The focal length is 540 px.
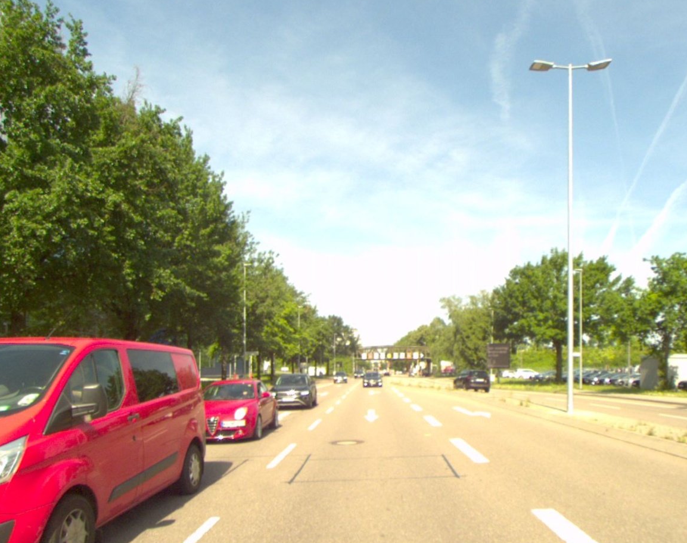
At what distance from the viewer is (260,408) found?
12812mm

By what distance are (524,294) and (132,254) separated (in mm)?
38888

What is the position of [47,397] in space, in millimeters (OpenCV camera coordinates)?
(-2311, 997, 4260)

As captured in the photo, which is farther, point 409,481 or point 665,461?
point 665,461

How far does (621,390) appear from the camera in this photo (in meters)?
37.3

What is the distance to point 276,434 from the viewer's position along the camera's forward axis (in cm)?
1434

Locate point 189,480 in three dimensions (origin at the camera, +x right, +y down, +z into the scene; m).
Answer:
(-1.96, 2.64, 6.64)

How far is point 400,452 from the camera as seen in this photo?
34.5 feet

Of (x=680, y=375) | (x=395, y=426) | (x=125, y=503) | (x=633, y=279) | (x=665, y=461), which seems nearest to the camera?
(x=125, y=503)

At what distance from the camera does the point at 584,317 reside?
47.6 metres

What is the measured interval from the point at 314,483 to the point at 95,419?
14.1 ft

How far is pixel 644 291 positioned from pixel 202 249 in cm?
2685

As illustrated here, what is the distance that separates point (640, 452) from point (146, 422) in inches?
333

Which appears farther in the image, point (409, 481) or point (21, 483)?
point (409, 481)

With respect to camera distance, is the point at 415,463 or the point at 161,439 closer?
the point at 161,439

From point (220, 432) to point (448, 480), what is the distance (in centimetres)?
554

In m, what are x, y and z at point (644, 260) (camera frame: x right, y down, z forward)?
(19.28, -0.62, 34.51)

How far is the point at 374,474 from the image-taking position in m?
8.26

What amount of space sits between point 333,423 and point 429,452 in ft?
22.1

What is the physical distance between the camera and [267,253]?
53.7 metres

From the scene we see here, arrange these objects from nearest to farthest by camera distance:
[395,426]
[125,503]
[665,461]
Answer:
1. [125,503]
2. [665,461]
3. [395,426]

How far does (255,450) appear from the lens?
11.3 metres

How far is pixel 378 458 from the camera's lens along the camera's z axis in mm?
9902
